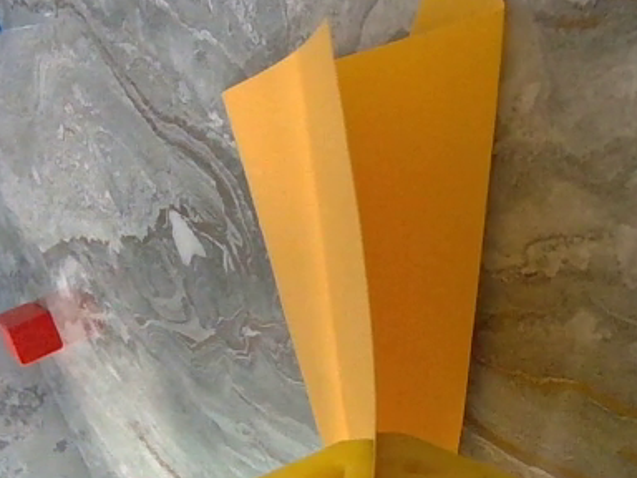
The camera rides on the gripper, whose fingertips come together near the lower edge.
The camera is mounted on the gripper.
Does the end effector have to travel left to line up with the small red block at pixel column 27, row 327?
=> Yes
Need to align with the orange-yellow paper at pixel column 362, row 145: what's my horizontal and vertical correction, in millimeters?
=> The move is 2 mm left and 42 mm up.
Robot, how far forward along the gripper's pointing direction is the small red block at pixel column 27, row 327 from your fingertips, in millimeters?
=> 315 mm from the fingertips.
By how much should the gripper move forward to bring its tips level with the orange-yellow paper at pixel column 362, row 145, in millimeters?
=> About 22 mm.
